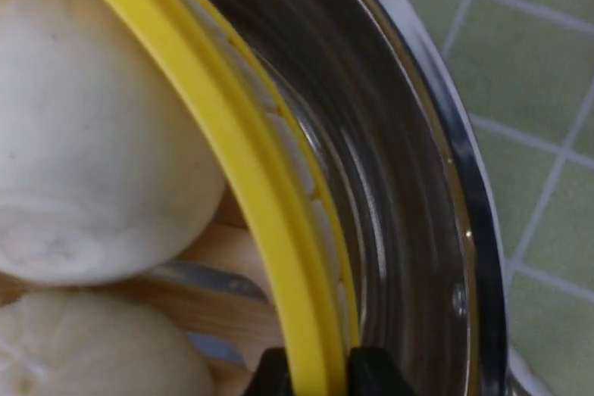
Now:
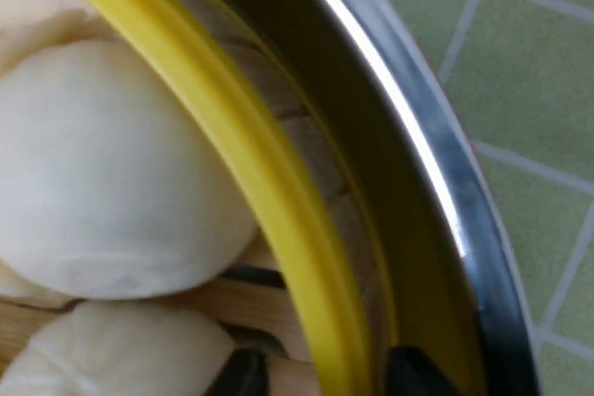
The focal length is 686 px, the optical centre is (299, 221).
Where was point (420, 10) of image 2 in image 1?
[424, 10]
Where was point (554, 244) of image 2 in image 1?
[526, 193]
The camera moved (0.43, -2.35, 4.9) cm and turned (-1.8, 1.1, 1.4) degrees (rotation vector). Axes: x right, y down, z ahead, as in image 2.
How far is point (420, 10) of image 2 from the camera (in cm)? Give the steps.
Match in image 1: (424, 10)
Lens distortion: small
Corrected for the turn = (424, 10) rotated by (1.8, -1.1, -1.4) degrees = (406, -16)
Shift in y = -16 - 10 = -26 px
Pixels from centre = -16 - 221 = -237 px
Depth = (focal length * move down - pixels from centre * move ahead) / shift = (686 * (-2.35) - (-237) * 4.9) / (-26) = (-1612.1 - (-1161.3)) / (-26) = -450.8 / (-26) = 17.3 cm
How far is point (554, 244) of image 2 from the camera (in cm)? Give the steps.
Match in image 1: (526, 193)
Lens distortion: small
Corrected for the turn = (526, 193) rotated by (1.8, -1.1, -1.4) degrees = (511, 166)
Shift in y = 166 - 244 = -78 px
Pixels from centre = 166 - 221 = -55 px
Depth = (focal length * move down - pixels from centre * move ahead) / shift = (686 * (-2.35) - (-55) * 4.9) / (-78) = (-1612.1 - (-269.5)) / (-78) = -1342.6 / (-78) = 17.2 cm
